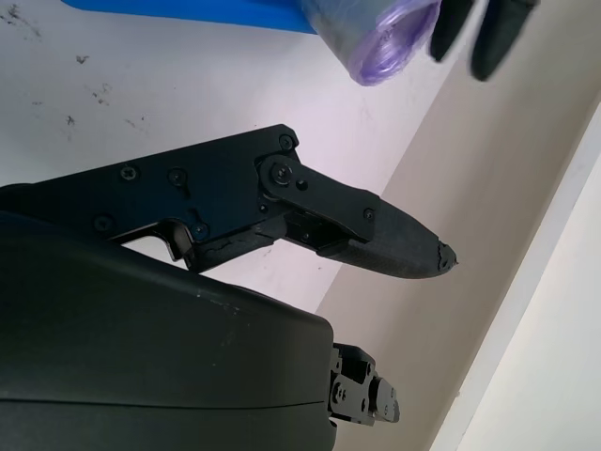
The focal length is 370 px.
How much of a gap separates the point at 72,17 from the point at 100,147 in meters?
0.054

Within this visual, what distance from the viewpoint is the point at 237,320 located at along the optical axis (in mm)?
68

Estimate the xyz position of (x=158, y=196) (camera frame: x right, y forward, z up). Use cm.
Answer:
(-3.0, 7.3, 0.6)

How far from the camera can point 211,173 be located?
78 mm

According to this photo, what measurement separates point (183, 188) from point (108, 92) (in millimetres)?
124

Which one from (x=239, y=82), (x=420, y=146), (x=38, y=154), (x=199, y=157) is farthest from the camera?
(x=420, y=146)

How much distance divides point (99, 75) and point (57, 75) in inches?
0.63

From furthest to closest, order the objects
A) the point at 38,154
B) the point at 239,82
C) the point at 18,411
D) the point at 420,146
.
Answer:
1. the point at 420,146
2. the point at 239,82
3. the point at 38,154
4. the point at 18,411

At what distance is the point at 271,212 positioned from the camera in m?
0.084

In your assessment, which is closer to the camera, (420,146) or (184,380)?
(184,380)

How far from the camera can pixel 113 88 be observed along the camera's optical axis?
0.167 meters

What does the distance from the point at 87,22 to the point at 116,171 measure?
12.2cm

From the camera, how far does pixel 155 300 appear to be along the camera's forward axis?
5.8 centimetres

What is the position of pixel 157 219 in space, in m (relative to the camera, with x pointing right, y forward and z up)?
(-0.030, 0.072, 0.001)

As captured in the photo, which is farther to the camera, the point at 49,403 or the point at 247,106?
the point at 247,106

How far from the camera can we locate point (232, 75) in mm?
211

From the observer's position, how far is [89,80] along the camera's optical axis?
0.159 m

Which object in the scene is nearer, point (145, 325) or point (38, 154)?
point (145, 325)

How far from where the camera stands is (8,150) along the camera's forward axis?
0.149 meters

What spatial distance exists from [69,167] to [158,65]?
64 millimetres

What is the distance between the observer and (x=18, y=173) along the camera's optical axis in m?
0.154

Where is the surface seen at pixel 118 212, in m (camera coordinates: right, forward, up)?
(-0.036, 0.069, 0.003)
